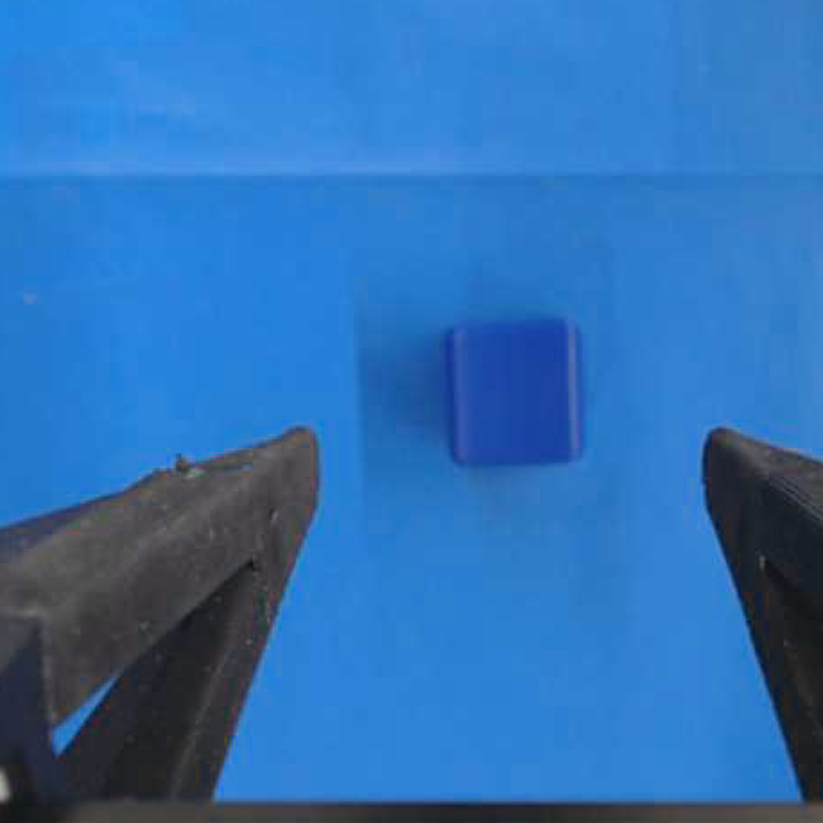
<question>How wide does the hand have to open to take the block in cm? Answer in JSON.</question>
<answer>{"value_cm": 3.7}</answer>
